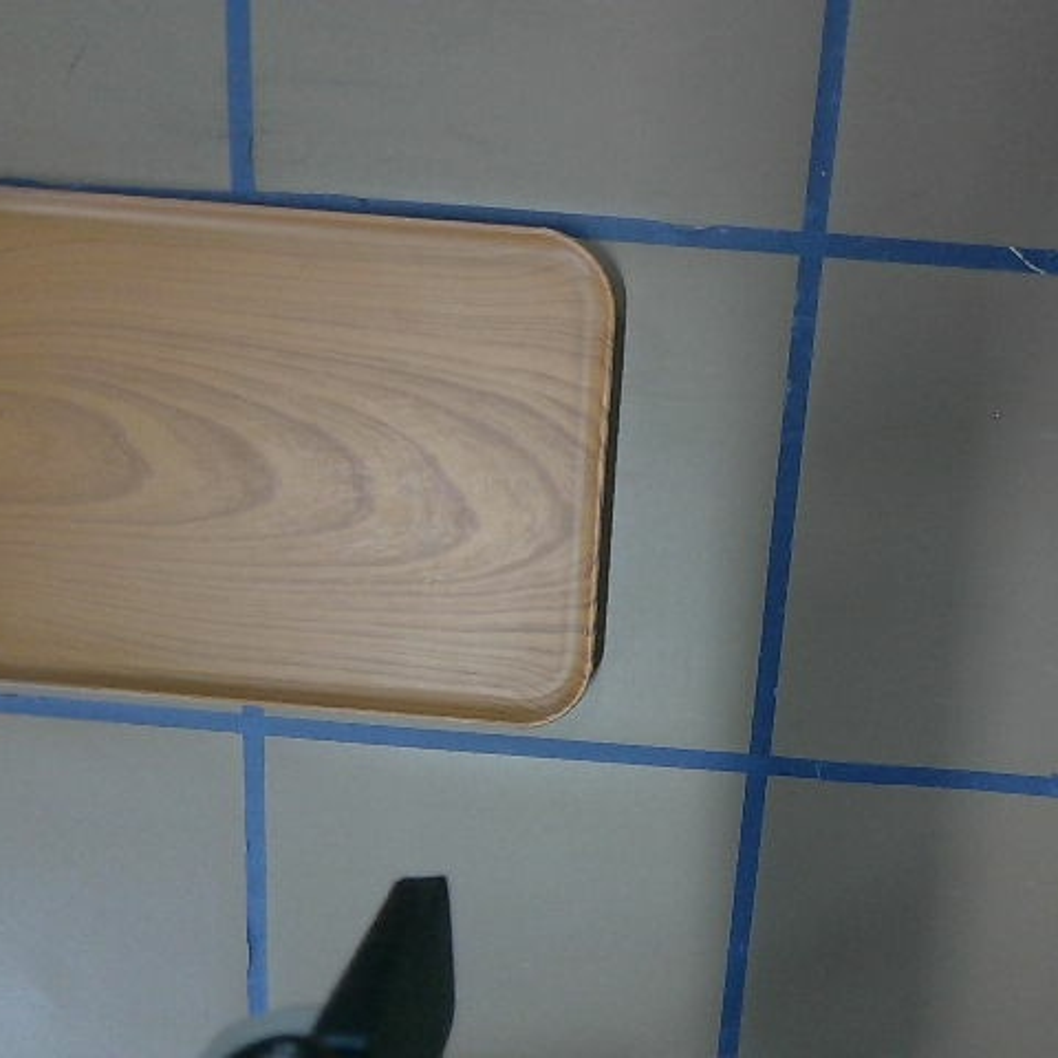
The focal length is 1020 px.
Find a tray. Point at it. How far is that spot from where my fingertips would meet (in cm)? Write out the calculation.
Where the fingertips would meet: pixel (755, 899), depth ≈ 16.0 cm
Tray: pixel (285, 450), depth ≈ 46.0 cm
Ahead = object depth - fingertip depth = 46.0 - 16.0 = 30.0 cm
Right of the fingertips ≈ -18.8 cm
Down from the fingertips ≈ -9.4 cm
Straight-line distance = √(ahead² + right² + down²) = √(30.0² + (-18.8)² + (-9.4)²) = 36.6 cm
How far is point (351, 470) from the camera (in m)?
0.461
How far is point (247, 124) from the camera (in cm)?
43.0
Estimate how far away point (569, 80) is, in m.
0.423
